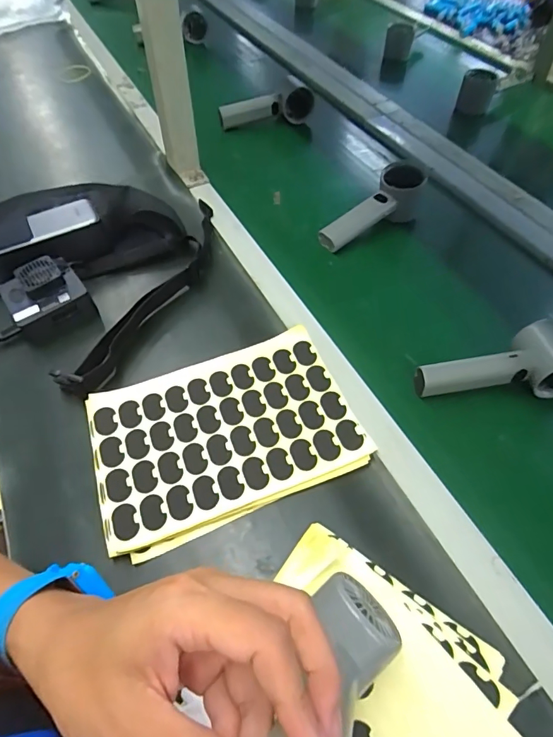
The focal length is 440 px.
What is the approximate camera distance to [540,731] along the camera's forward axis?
272mm

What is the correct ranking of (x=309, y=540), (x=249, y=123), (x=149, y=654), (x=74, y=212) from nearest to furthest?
(x=149, y=654) < (x=309, y=540) < (x=74, y=212) < (x=249, y=123)

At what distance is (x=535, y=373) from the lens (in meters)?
0.40

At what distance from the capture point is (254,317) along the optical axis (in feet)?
1.55

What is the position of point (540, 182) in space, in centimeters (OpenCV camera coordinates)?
(66.5, -46.9, 109.5)

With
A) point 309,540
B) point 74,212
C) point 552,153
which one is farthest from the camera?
point 552,153

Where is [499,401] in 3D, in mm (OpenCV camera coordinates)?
(214, 32, 417)

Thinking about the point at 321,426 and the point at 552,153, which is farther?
the point at 552,153

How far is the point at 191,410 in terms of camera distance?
40.6 centimetres

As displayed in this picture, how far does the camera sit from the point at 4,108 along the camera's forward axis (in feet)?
2.65

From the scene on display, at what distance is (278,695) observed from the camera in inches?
5.94

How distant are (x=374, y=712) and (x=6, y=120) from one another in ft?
3.26

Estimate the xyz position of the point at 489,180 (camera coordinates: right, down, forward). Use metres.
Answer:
(0.308, -0.273, 0.629)

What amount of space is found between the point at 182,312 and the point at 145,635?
381 mm

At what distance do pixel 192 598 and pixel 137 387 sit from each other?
282 millimetres

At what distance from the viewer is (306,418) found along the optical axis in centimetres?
39.6

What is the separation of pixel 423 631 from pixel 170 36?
607 millimetres

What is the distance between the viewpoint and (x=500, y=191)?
61.1 cm

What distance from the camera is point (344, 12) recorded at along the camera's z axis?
43.01 inches

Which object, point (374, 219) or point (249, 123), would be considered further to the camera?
point (249, 123)

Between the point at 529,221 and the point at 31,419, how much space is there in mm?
634

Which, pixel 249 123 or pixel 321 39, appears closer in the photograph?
pixel 249 123

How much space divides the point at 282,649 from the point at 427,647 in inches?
7.36
